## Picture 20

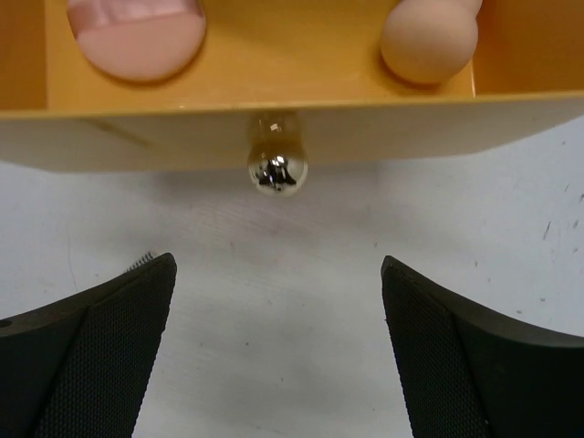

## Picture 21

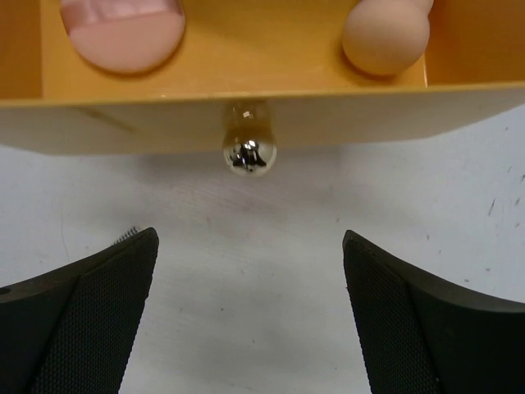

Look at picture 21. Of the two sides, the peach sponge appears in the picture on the right.
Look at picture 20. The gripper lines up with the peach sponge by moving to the right.
